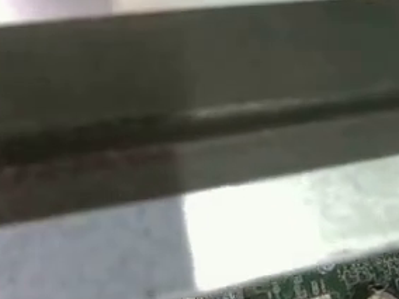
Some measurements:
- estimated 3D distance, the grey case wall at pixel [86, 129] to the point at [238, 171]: 1.0 cm
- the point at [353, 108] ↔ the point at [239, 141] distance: 0.9 cm
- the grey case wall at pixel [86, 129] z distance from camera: 3.3 cm
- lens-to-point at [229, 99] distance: 3.7 cm
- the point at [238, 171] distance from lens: 3.7 cm
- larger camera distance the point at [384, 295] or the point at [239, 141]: the point at [384, 295]
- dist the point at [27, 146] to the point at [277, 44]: 1.8 cm
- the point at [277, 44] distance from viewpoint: 3.9 cm
